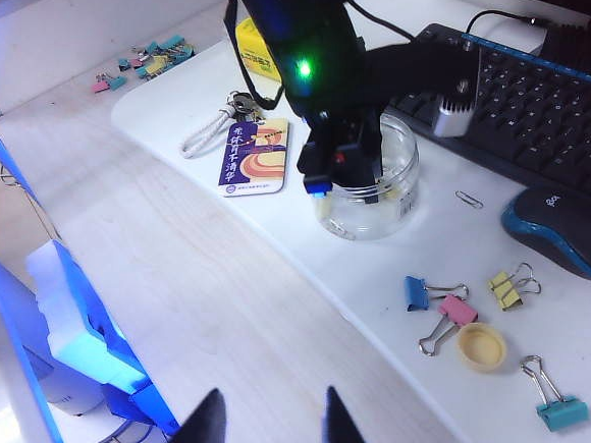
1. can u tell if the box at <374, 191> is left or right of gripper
Right
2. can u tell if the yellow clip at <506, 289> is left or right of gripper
Right
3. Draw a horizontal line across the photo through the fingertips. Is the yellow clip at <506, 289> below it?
No
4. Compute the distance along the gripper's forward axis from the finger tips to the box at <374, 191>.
25.2 cm
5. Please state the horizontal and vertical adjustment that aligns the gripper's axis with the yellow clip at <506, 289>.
Right: 14.5 cm; down: 15.1 cm
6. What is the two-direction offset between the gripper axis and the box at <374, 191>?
Right: 4.5 cm; down: 9.1 cm
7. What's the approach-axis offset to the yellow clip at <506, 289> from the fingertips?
21.0 cm
